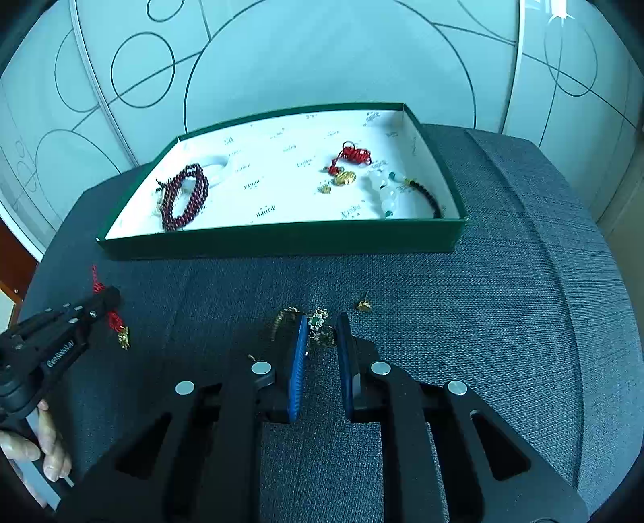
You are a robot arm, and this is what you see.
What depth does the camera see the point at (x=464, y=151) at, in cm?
It's about 24.1 centimeters away.
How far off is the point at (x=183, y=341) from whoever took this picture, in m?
About 0.145 meters from the camera.
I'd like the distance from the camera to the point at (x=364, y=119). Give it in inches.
10.8 inches.
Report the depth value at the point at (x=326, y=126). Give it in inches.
I'd estimate 11.2 inches.
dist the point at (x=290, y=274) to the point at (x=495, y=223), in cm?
17.6 centimeters
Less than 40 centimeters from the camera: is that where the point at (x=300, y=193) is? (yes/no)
Yes
